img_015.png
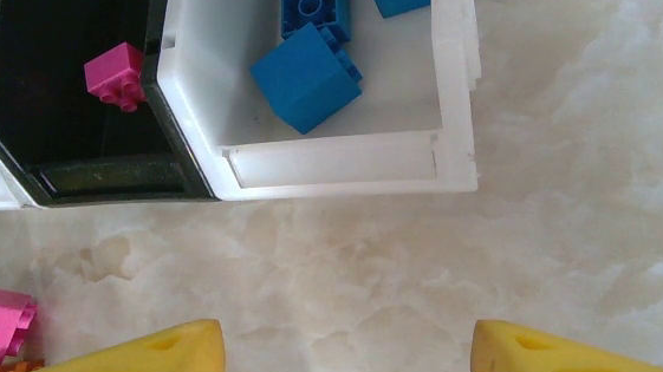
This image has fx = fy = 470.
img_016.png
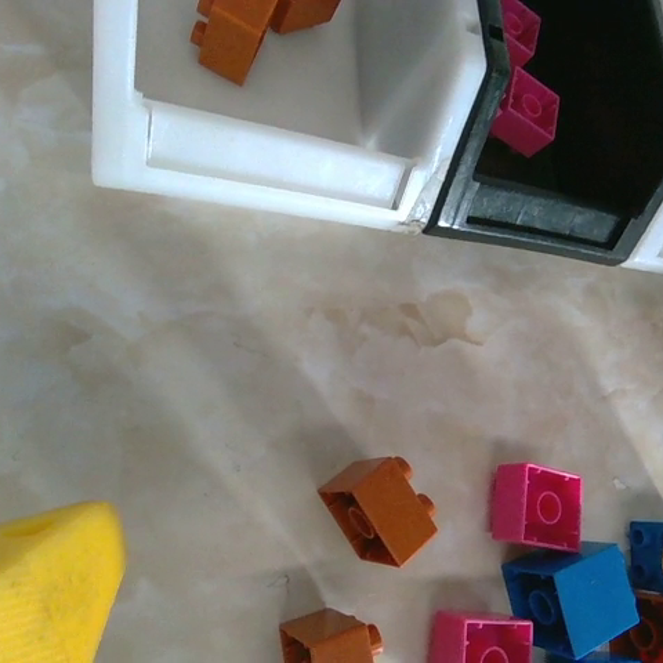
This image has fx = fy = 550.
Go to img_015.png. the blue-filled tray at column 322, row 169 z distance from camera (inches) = 7.8
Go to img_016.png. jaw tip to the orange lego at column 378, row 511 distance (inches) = 3.5
